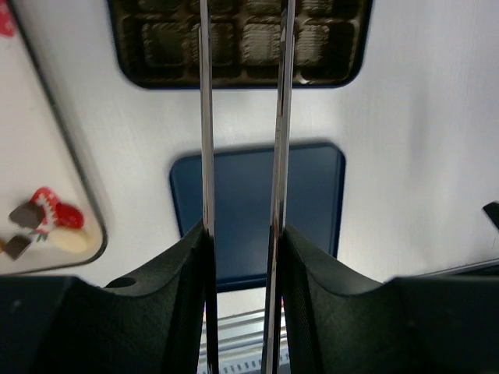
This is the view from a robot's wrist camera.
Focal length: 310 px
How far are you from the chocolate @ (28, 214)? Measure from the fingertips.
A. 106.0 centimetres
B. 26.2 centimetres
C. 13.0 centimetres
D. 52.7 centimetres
B

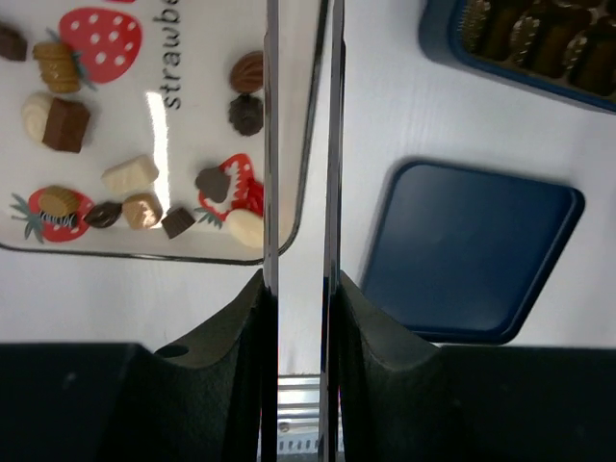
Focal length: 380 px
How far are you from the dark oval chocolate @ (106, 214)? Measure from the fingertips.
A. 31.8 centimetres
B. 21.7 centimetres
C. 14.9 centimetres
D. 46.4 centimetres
B

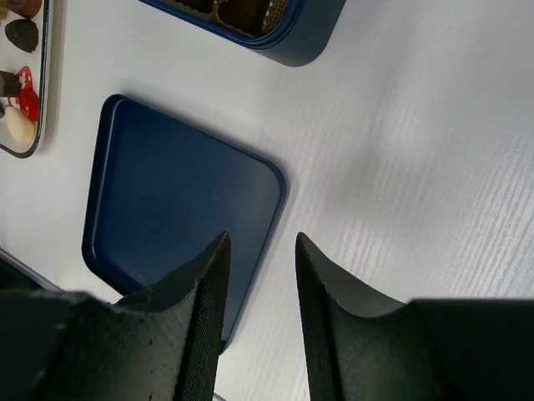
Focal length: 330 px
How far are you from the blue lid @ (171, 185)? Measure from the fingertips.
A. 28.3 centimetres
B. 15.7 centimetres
B

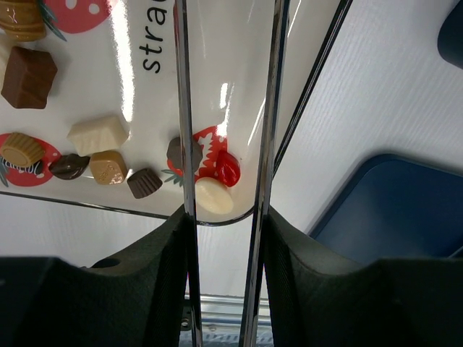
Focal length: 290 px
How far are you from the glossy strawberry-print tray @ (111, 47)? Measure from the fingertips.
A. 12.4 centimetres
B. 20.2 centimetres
A

